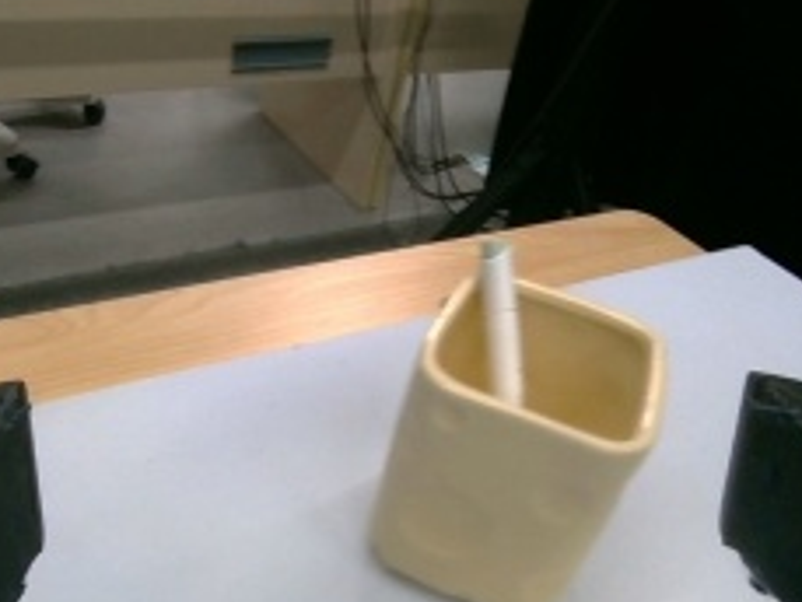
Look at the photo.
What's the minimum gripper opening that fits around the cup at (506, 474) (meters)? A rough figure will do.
0.08

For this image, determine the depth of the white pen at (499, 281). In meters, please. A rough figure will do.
0.29

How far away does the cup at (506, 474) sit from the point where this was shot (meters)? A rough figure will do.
0.26

